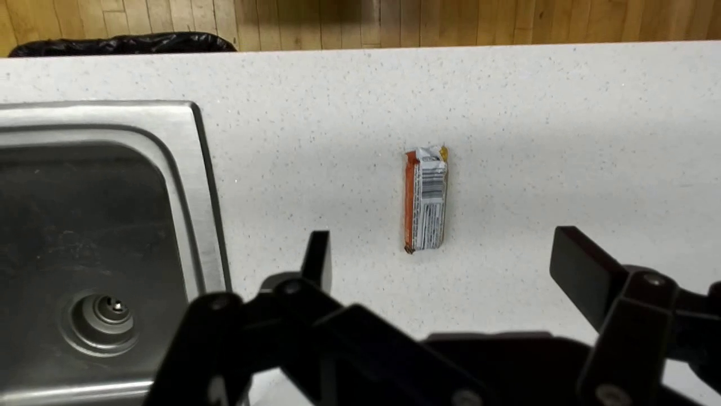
Along the viewing direction, how far away is the wrapped bar at (427, 197)?
A) 43 centimeters
B) 28 centimeters
C) 18 centimeters
Answer:
A)
For this image, determine the depth of the surface at (432, 304).
A) 29 centimeters
B) 87 centimeters
C) 50 centimeters
Answer:
C)
At what distance from the camera does the surface at (502, 203) appear?
A) 47 centimeters
B) 113 centimeters
C) 174 centimeters
D) 73 centimeters
Answer:
A)
